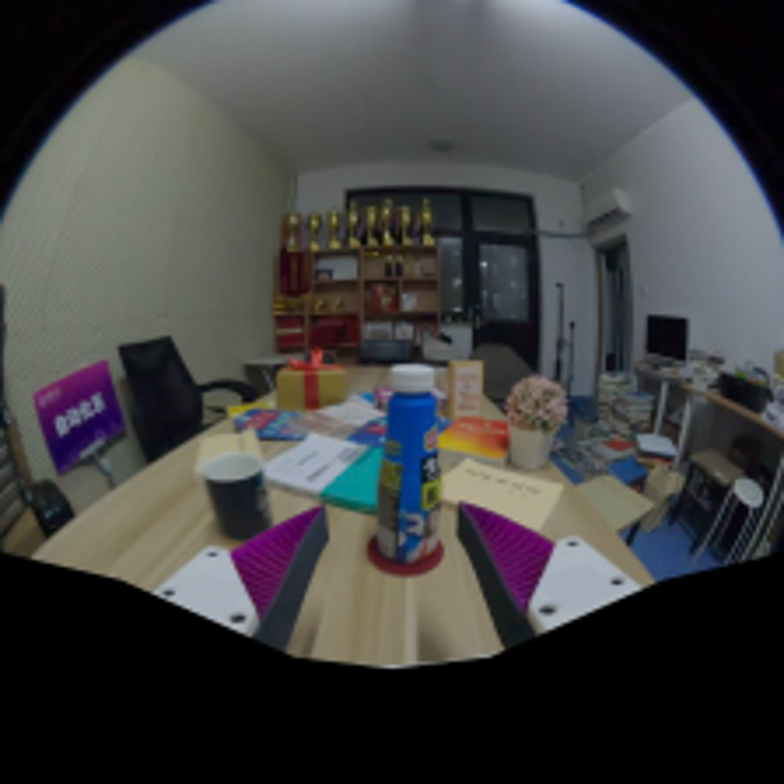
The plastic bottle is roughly 5 cm across.
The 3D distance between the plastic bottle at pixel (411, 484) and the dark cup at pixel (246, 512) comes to 19 cm.
